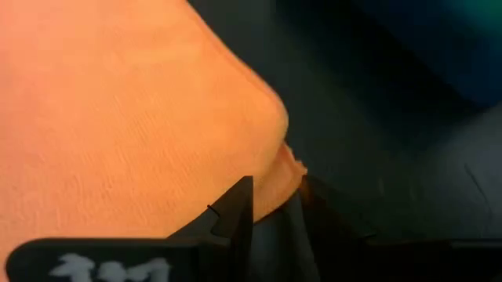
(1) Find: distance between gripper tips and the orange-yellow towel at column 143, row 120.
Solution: approximately 8.2 cm
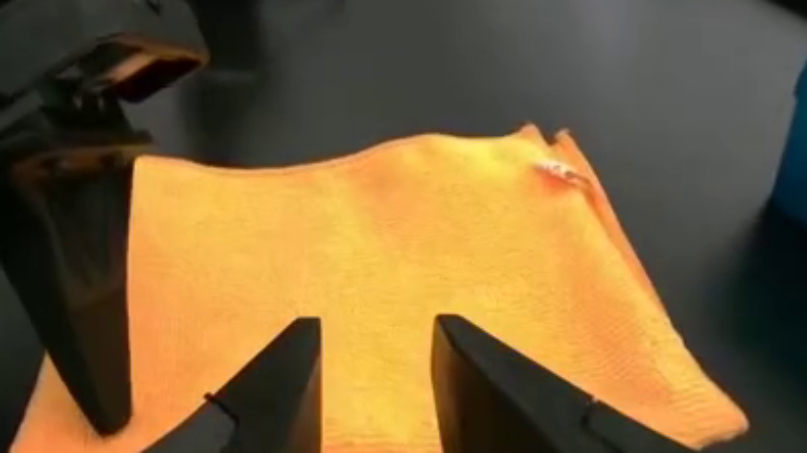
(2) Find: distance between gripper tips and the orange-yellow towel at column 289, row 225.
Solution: approximately 15.3 cm
